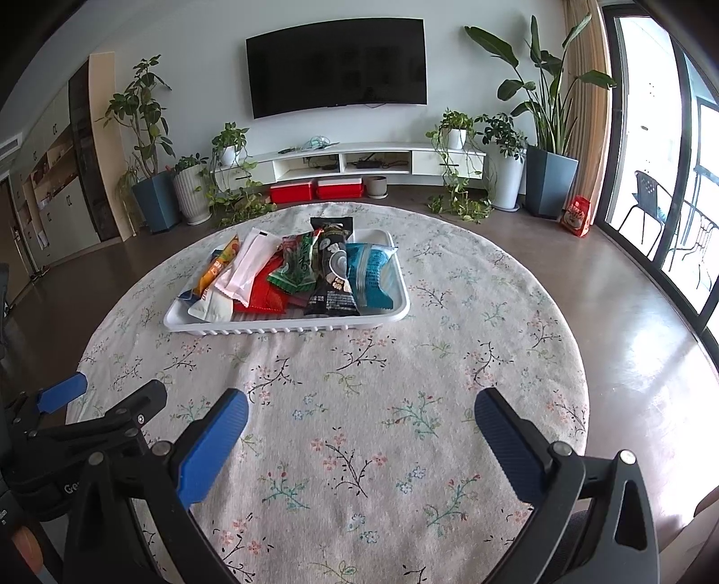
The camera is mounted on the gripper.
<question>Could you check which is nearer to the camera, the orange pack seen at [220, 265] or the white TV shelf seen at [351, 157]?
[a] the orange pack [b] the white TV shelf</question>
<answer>a</answer>
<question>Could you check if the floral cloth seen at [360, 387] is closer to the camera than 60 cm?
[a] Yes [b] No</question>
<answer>a</answer>
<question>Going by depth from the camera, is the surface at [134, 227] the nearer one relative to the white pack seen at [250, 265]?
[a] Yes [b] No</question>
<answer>b</answer>
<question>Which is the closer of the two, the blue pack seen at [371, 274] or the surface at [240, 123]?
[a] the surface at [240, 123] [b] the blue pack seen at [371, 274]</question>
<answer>b</answer>
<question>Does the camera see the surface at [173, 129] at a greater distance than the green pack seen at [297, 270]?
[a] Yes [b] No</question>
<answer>a</answer>
